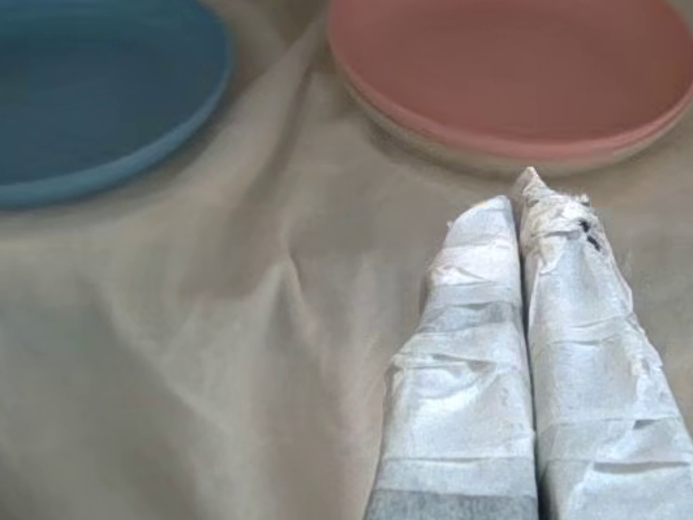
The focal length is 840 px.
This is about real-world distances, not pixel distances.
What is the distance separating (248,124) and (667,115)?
19.9 centimetres

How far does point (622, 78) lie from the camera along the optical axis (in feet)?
1.385

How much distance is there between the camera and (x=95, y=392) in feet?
1.339

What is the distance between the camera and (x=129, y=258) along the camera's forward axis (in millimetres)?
380

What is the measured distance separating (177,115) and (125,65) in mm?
62

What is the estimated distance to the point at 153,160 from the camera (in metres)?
0.395

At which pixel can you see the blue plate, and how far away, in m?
[17,80], 0.464 m

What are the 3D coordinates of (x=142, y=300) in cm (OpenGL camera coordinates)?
(-8.7, -1.8, -38.2)

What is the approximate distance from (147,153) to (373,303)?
12.1 centimetres

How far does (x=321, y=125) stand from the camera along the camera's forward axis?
414mm

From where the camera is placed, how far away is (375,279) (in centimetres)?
38.1

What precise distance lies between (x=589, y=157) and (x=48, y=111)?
0.887ft

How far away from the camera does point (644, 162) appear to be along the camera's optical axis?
0.383 m

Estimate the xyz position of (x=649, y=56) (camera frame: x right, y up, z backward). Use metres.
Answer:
(0.160, 0.107, -0.427)

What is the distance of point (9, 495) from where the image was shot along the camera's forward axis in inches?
18.27

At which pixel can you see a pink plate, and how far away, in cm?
(515, 42), 45.6 cm
